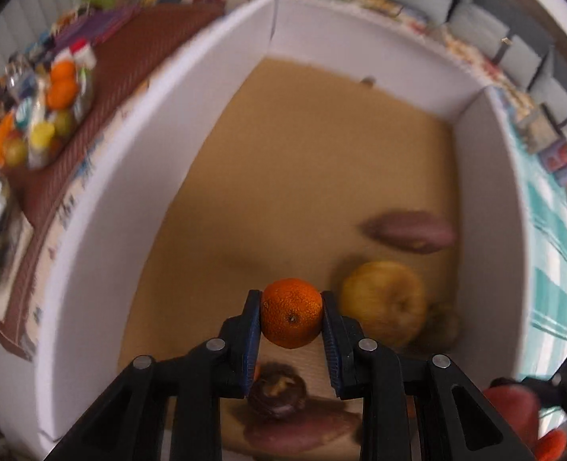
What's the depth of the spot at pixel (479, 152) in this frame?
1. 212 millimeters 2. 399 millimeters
1

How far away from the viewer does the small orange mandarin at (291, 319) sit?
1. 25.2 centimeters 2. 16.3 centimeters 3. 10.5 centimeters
3

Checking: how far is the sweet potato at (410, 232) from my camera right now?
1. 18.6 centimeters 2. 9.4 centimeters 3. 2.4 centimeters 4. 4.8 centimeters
1

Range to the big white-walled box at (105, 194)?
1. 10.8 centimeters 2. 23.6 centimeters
1

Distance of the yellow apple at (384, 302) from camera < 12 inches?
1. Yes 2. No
1

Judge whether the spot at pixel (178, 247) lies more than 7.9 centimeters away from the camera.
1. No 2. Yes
2

